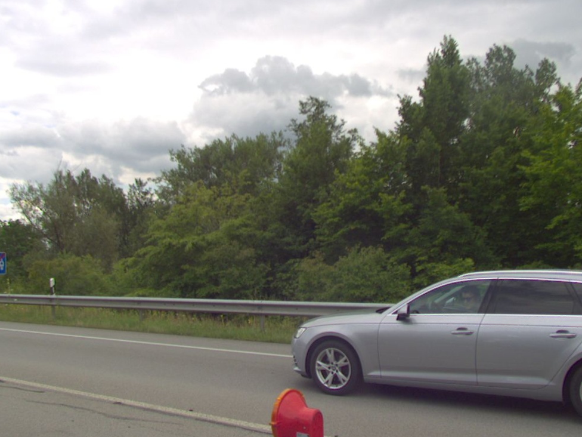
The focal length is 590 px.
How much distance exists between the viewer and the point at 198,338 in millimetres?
12746

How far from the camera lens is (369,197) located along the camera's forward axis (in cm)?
1729

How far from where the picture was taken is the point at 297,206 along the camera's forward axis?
73.4 ft

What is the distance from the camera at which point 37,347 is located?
1165 cm

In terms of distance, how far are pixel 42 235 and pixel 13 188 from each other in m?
4.40

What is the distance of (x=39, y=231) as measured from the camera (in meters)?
49.8

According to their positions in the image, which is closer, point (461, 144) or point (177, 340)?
point (177, 340)

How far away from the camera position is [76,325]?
1564cm

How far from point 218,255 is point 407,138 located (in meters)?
6.74

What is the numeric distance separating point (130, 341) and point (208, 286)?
6584 mm

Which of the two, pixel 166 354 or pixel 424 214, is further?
pixel 424 214

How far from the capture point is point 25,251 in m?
47.6

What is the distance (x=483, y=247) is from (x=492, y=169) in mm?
2125

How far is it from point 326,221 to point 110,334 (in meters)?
7.65

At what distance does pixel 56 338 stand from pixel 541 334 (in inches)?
418

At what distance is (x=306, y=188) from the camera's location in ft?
67.6

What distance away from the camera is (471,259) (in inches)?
703

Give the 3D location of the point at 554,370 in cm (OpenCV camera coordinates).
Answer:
(247, 139, 563)

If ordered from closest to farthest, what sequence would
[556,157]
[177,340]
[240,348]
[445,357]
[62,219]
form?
[445,357], [240,348], [177,340], [556,157], [62,219]

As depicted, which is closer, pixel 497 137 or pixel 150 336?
pixel 150 336

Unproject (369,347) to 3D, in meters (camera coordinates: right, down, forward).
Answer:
(0.89, 1.42, 6.73)

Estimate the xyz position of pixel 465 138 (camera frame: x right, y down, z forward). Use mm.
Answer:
(5499, -2426, 19432)

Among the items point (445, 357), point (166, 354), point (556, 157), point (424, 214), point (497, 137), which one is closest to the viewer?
point (445, 357)
